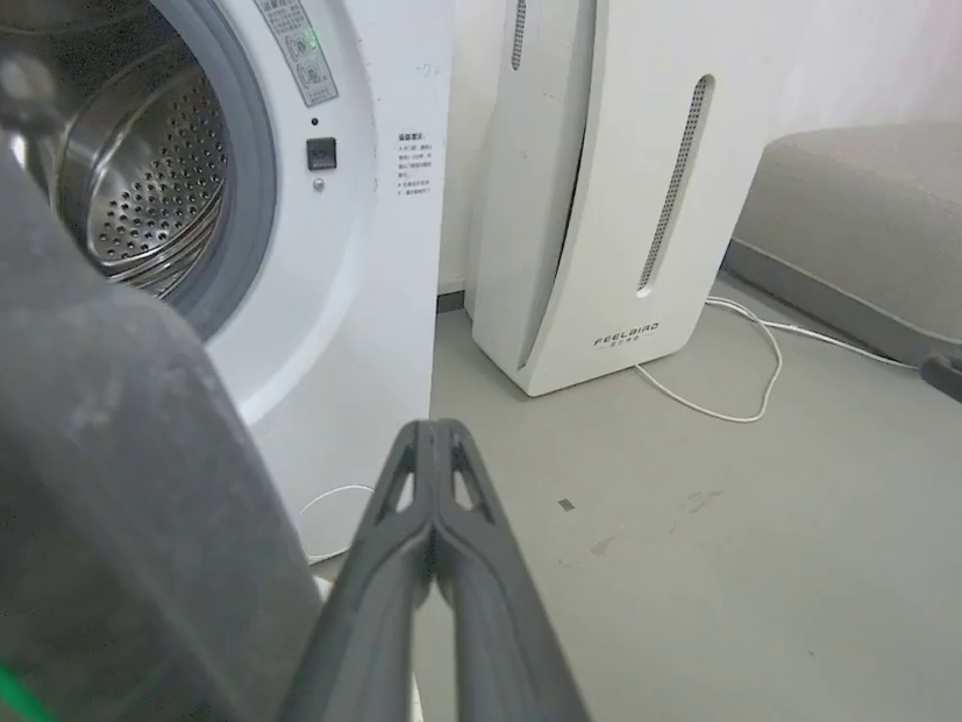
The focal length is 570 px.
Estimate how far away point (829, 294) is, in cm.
119.8
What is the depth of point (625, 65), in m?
0.657
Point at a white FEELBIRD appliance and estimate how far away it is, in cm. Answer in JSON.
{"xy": [642, 79], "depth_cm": 67.7}
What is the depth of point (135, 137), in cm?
67.2
